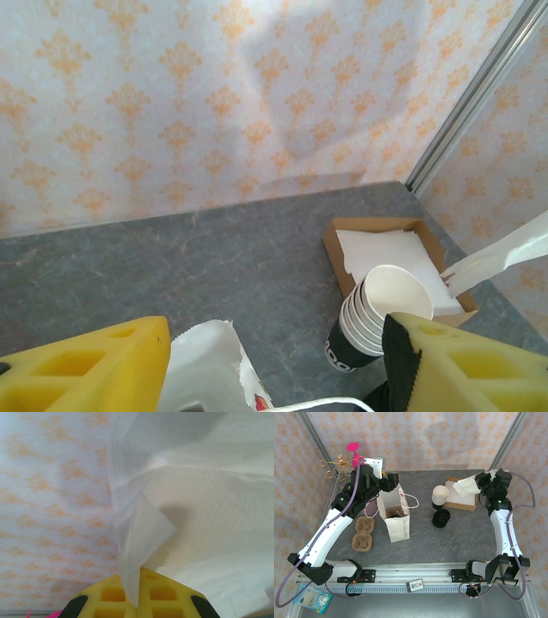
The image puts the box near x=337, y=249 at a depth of 62 cm.
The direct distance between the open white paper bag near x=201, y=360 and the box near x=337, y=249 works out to 42 cm.
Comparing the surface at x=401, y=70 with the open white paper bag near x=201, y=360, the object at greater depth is the surface at x=401, y=70.
